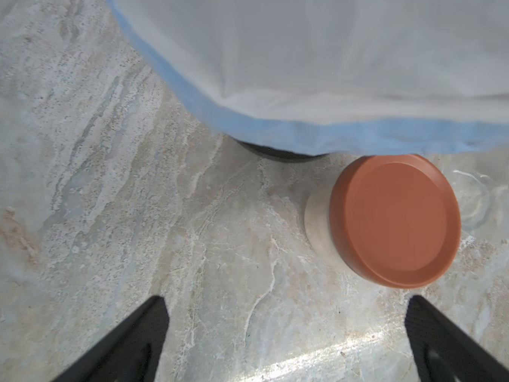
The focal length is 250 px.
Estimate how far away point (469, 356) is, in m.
0.07
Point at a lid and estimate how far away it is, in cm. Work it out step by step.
Location: (394, 208)
Edges: (330, 224), (459, 219)
Size in pixels = sqrt((459 - 330)**2 + (224 - 219)**2) = 129 px
Real size ~ 8.7 cm
Distance from the camera = focal length * real size / size in pixels = 250 * 8.7 / 129 = 16.9 cm
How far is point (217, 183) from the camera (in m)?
0.26
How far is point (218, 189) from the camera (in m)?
0.25
